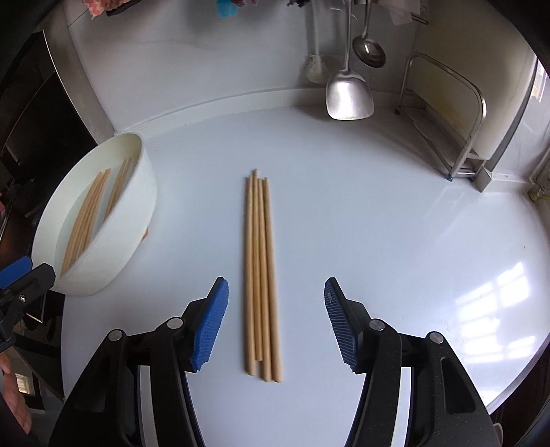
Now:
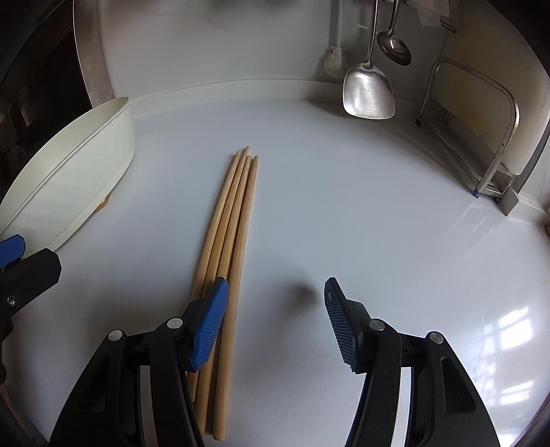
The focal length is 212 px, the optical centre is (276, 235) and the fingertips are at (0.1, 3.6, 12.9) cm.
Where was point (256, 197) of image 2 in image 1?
[273, 216]
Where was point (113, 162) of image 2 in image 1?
[147, 201]
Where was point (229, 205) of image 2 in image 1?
[256, 227]
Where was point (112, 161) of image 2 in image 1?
[146, 200]
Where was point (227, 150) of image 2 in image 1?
[239, 173]
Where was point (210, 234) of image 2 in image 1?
[247, 255]
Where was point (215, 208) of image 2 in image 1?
[245, 231]
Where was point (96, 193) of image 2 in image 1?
[139, 229]
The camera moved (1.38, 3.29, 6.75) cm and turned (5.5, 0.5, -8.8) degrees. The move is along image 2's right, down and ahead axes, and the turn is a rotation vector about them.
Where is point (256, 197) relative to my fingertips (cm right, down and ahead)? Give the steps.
Match in image 1: (273, 216)
Lens distortion: small
Corrected for the turn = (273, 216) rotated by (-5.5, -0.5, 8.8) degrees = (273, 236)
Shift in y = 236 - 197 = 39 px
Pixels from centre = 236 - 235 = 1 px
Depth = (focal length * move down - pixels from centre * move ahead) / shift = (212 * 3.29 - 1 * 6.75) / 39 = (697.48 - 6.75) / 39 = 690.73 / 39 = 17.7 cm
Right of the camera = (x - centre x) * depth / focal length = (256 - 276) * 17.7 / 212 = -1.7 cm
Down from the camera = (y - centre y) * depth / focal length = (197 - 235) * 17.7 / 212 = -3.2 cm
Offset = (right, down, depth) - fingertips = (-1.7, -3.2, 17.7) - (0.1, 3.6, 12.9) = (-1.8, -6.8, 4.8) cm
If I closed now, would that point be between the fingertips? no
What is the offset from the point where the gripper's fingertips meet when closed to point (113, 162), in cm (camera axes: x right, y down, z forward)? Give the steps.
Match in image 1: (147, 201)
Lens distortion: too large to triangulate
Depth by eye ~ 16.8 cm
Right of the camera ~ -17.5 cm
Down from the camera ~ -7.8 cm
Offset = (right, down, depth) - fingertips = (-17.5, -7.8, 16.8) - (0.1, 3.6, 12.9) = (-17.6, -11.4, 3.9) cm
If I closed now, would that point be between the fingertips? no
